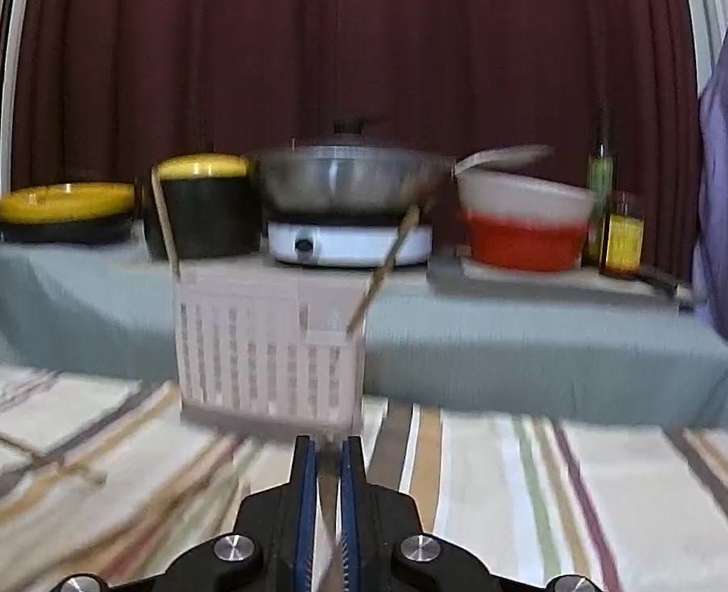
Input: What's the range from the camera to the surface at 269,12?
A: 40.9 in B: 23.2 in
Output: A
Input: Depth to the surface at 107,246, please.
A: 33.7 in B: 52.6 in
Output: A
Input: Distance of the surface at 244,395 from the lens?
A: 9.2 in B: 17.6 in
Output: B
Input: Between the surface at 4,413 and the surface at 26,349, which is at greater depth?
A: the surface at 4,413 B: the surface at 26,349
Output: B
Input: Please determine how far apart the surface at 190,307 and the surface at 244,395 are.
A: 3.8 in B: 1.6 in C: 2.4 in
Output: A
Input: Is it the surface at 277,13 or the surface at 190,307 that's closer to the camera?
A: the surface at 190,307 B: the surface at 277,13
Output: A
